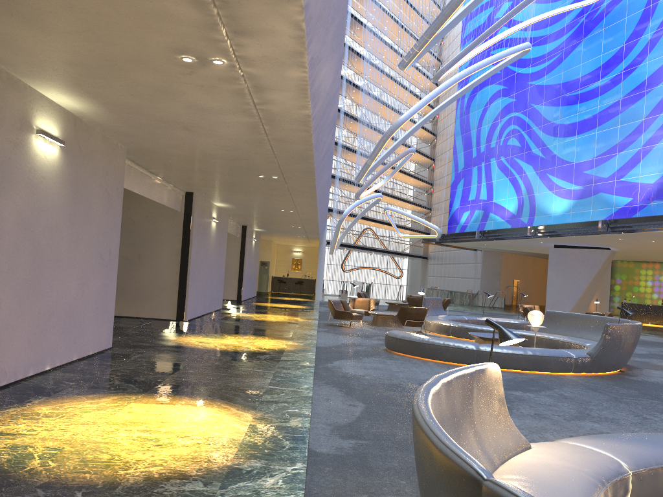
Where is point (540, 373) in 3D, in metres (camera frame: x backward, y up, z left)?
(-10.36, -1.91, -3.77)

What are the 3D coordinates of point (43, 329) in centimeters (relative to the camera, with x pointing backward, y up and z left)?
(-733, -79, 368)

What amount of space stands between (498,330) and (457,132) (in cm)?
3898

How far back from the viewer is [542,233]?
29612mm

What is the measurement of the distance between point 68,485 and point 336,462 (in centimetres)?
199

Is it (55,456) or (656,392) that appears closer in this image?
(55,456)

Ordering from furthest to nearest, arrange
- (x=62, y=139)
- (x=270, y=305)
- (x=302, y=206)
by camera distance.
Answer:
(x=270, y=305)
(x=302, y=206)
(x=62, y=139)

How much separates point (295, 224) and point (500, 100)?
63.4 ft

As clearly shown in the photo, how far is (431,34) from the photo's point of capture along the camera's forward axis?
17144 mm

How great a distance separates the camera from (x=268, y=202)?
54.0 feet

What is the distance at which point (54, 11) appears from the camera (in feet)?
14.9

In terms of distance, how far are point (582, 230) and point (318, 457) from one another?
85.3ft

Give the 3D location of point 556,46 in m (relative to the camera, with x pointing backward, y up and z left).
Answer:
(-31.38, 12.10, -12.30)

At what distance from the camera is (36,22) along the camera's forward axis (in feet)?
15.6

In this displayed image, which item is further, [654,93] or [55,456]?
[654,93]

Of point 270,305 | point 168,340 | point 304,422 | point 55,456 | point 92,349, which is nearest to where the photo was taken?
point 55,456

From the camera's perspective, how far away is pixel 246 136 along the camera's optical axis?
8.38 meters

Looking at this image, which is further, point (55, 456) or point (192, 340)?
point (192, 340)

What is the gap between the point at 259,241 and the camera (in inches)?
1218

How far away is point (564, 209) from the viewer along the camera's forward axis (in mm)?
29826

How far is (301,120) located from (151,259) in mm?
9212

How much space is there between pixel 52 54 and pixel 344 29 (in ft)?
9.50

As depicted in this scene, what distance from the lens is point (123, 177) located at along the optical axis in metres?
9.79
